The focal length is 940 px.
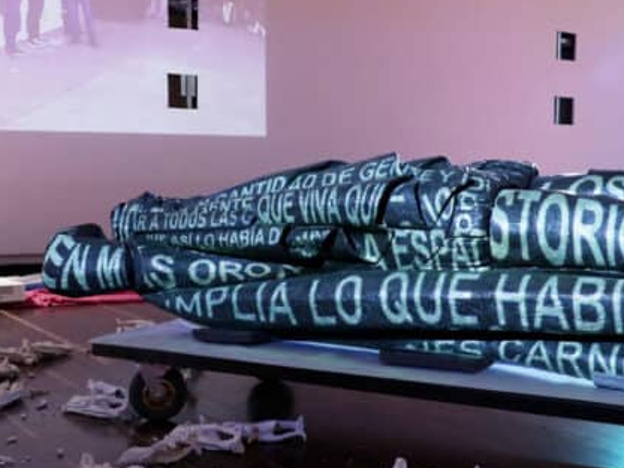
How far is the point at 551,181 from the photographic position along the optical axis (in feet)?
5.98

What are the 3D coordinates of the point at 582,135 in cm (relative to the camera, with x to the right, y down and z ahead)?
(198, -72, 710)

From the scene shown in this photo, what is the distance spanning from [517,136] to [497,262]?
5.30 metres

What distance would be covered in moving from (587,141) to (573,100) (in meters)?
0.33

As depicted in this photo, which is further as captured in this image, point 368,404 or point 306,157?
point 306,157

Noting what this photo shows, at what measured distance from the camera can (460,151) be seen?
6.58 metres

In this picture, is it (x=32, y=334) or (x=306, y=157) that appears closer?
(x=32, y=334)

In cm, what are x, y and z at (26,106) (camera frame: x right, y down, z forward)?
(-152, -67, 499)

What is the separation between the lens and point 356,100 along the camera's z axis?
6.14 m

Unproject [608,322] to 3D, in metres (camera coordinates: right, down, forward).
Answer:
(0.48, 0.15, 1.56)

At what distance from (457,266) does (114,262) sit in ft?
2.64

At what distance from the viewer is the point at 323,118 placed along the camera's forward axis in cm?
602

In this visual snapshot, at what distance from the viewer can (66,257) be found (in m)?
2.17

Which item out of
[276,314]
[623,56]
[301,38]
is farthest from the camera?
[623,56]

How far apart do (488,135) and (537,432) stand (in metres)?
4.96

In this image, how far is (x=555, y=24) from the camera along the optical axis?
691 centimetres

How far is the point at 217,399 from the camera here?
217 cm

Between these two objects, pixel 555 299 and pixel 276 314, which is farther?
pixel 276 314

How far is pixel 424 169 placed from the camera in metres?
1.81

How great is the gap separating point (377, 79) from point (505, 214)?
184 inches

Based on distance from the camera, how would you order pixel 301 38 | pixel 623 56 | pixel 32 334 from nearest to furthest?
pixel 32 334
pixel 301 38
pixel 623 56

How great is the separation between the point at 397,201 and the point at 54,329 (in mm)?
1768

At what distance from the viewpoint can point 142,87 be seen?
5.32 meters
